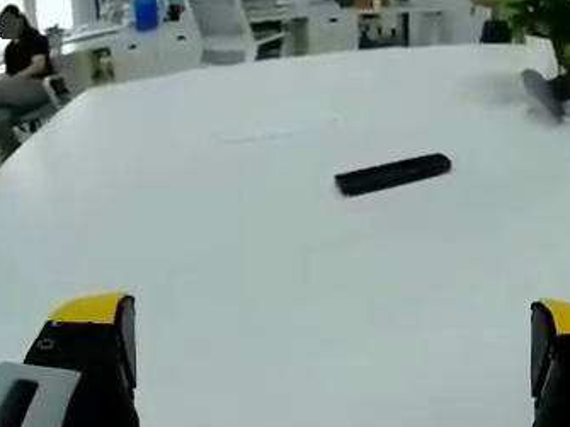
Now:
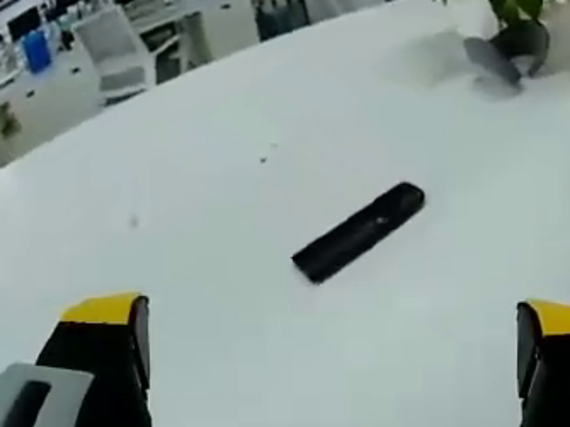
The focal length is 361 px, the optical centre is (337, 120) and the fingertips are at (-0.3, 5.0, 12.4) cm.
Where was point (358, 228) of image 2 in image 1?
[392, 170]
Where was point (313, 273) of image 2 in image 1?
[348, 188]
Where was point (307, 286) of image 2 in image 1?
[339, 198]
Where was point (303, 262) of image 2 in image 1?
[342, 180]
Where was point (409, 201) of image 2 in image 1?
[438, 165]
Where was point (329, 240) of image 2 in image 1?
[367, 172]
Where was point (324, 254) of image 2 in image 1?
[360, 179]
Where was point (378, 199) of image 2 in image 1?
[415, 159]
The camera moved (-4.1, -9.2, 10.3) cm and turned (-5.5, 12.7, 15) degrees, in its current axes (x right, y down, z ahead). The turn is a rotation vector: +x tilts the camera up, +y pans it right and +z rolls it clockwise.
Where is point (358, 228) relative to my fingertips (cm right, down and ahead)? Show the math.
In image 1: (392, 170)
Lens distortion: small
Without the rotation = (392, 170) rotated by (5.5, -12.7, -15) degrees = (319, 130)
Shift in y = 130 - 228 = -98 px
Pixels from centre = 130 - 120 = 10 px
Depth = (focal length * move down - pixels from centre * move ahead) / shift = (361 * (-9.2) - 10 * 10.3) / (-98) = (-3321.2 - 103) / (-98) = -3424.2 / (-98) = 34.9 cm
Right of the camera ~ 2.1 cm
Down from the camera ~ 10.7 cm
Offset = (right, down, depth) - fingertips = (2.1, 10.7, 34.9) - (-0.3, 5.0, 12.4) = (2.4, 5.7, 22.5) cm
Between the fingers? no
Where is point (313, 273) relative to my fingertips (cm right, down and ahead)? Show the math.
In image 1: (348, 188)
Lens distortion: too large to triangulate
Depth by eye ~ 30.6 cm
Right of the camera ~ -2.2 cm
Down from the camera ~ 13.8 cm
Offset = (right, down, depth) - fingertips = (-2.2, 13.8, 30.6) - (-0.3, 5.0, 12.4) = (-1.9, 8.8, 18.2) cm
Between the fingers? no
